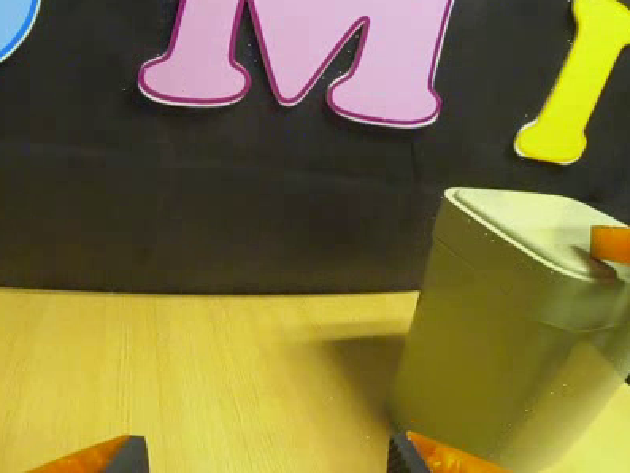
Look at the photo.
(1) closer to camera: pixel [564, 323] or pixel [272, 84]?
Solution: pixel [564, 323]
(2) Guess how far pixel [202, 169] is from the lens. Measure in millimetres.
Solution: ~550 mm
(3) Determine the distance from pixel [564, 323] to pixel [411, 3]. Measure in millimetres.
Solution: ~389 mm
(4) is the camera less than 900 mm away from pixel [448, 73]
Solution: yep
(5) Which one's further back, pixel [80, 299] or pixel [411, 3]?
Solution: pixel [80, 299]
